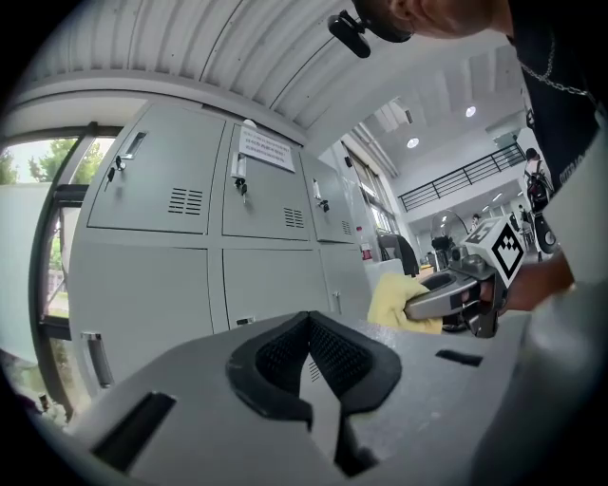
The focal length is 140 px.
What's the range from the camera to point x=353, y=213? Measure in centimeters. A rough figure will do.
Approximately 83 cm
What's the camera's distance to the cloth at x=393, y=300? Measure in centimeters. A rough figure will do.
Approximately 15 cm
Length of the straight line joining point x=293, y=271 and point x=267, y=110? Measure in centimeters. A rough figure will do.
Approximately 164 cm
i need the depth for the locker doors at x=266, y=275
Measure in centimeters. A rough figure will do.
Approximately 33 cm
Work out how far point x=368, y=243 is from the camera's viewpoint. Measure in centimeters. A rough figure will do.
Approximately 78 cm
